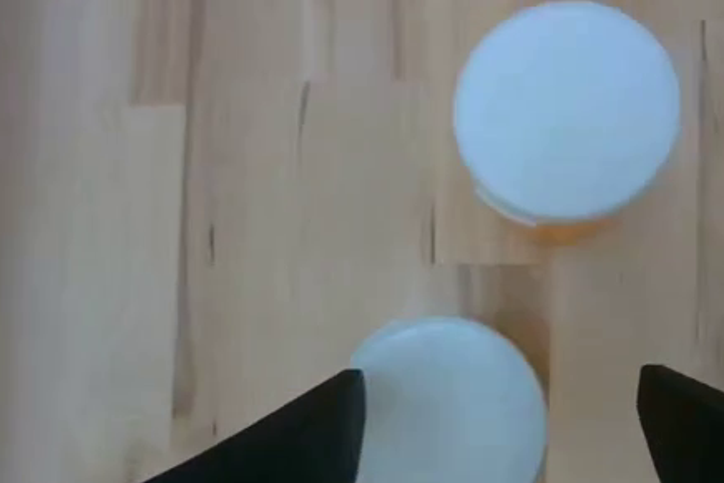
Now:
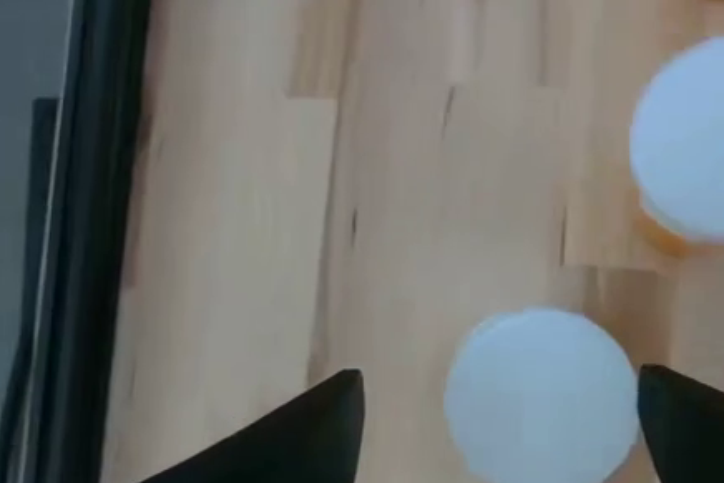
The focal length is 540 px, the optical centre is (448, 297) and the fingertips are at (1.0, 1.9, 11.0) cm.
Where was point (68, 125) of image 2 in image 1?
out of view
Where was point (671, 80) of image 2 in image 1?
[489, 54]
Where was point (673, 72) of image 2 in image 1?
[490, 45]
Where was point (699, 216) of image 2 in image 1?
[540, 198]
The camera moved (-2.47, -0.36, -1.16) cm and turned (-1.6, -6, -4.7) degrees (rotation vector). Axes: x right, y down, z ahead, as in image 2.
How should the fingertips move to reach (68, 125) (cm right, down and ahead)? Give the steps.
In image 1: out of view, so can't triangulate
Depth ≈ 22.1 cm
Right of the camera ≈ -15.8 cm
Down from the camera ≈ -7.1 cm
From the fingertips = (right, down, depth) − fingertips = (-15.8, -7.1, 22.1) − (1.0, 1.9, 11.0) = (-16.8, -9.0, 11.1) cm
If I closed now, would that point be between the fingertips? no
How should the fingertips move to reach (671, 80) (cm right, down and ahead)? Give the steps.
In image 1: (489, 54)
Lens distortion: small
With the camera's turn undone = (489, 54) rotated by (1.6, 6, 4.7) degrees = (569, 38)
Shift in x = 569 − 671 = -102 px
Pixels from centre = 569 − 448 = 121 px
Depth = (focal length × move right − pixels from centre × move ahead) ÷ shift = (540 × (-2.47) − 121 × (-1.16)) ÷ (-102) = (-1333.8 − (-140.36)) ÷ (-102) = -1193.44 ÷ (-102) = 11.7 cm
Right of the camera = (x − centre x) × depth ÷ focal length = (671 − 448) × 11.7 ÷ 540 = 4.8 cm
Down from the camera = (y − centre y) × depth ÷ focal length = (80 − 297) × 11.7 ÷ 540 = -4.7 cm
From the fingertips = (right, down, depth) − fingertips = (4.8, -4.7, 11.7) − (1.0, 1.9, 11.0) = (3.8, -6.6, 0.7) cm
If I closed now, would that point be between the fingertips? no
